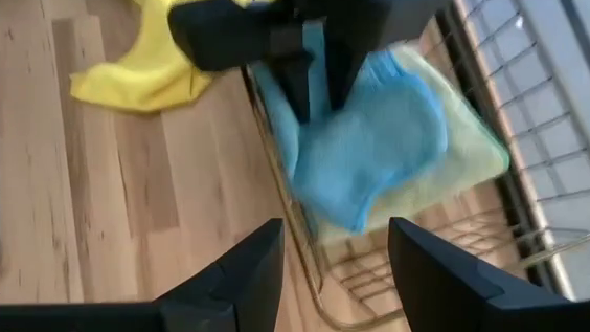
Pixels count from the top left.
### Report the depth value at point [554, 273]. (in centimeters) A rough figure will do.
34 centimeters

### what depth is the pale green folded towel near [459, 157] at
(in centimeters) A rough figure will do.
29 centimeters

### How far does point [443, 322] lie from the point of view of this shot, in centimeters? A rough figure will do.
7 centimeters

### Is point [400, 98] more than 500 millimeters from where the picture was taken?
No

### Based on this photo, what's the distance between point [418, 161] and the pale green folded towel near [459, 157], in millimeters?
52 millimeters

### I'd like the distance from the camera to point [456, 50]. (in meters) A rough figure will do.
0.38 meters

